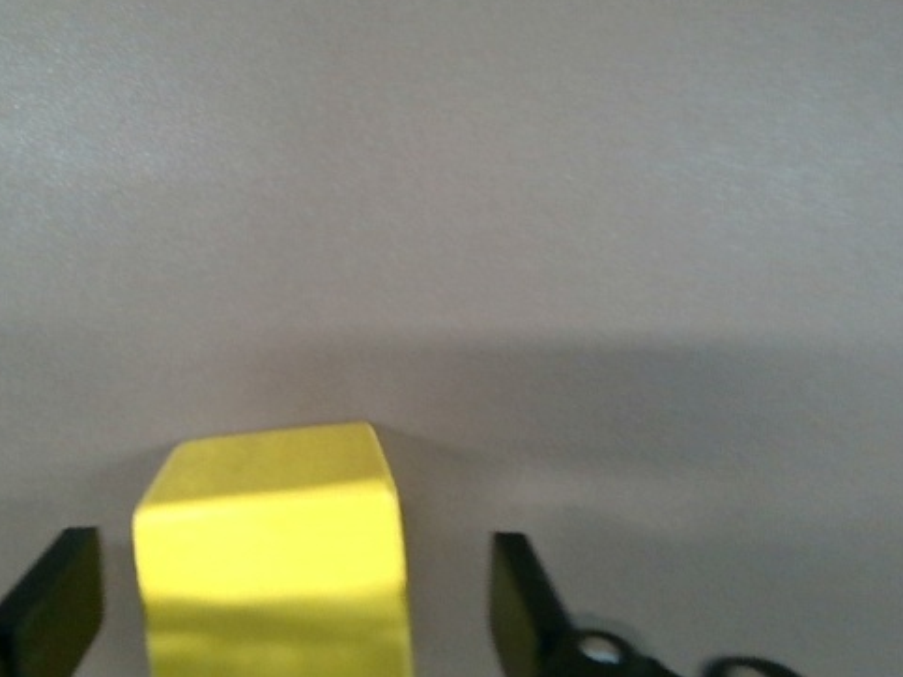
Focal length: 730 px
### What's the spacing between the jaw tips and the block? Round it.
roughly 3 cm

